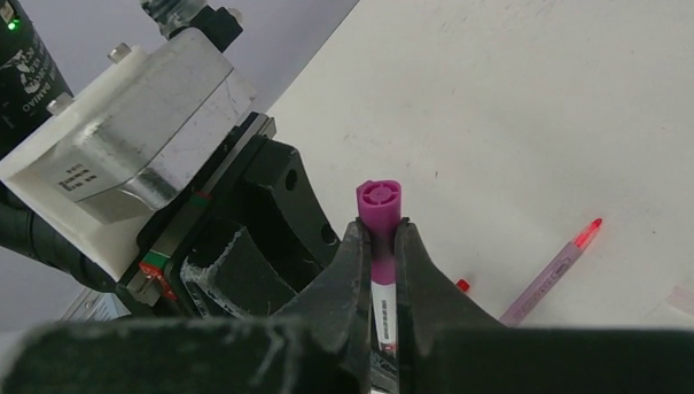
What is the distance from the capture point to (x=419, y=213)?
0.429m

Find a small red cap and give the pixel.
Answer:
(462, 286)

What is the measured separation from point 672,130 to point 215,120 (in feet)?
1.088

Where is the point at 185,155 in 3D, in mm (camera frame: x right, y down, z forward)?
(-36, -9, 115)

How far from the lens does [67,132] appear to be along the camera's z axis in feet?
0.365

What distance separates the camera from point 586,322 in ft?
1.010

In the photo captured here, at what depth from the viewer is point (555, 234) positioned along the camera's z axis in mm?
345

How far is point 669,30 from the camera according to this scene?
0.358 m

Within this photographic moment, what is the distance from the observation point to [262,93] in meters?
0.745

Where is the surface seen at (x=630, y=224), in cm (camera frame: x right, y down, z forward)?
(19.0, 1.9, 31.6)

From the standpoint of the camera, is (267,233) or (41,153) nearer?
(41,153)

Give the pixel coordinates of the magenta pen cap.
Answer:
(380, 202)

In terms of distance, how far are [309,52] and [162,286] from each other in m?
0.641

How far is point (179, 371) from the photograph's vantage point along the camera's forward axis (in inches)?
1.35

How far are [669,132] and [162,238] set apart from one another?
0.333 meters

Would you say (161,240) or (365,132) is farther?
(365,132)

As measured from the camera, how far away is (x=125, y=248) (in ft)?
0.507

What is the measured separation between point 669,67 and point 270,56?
52.7cm
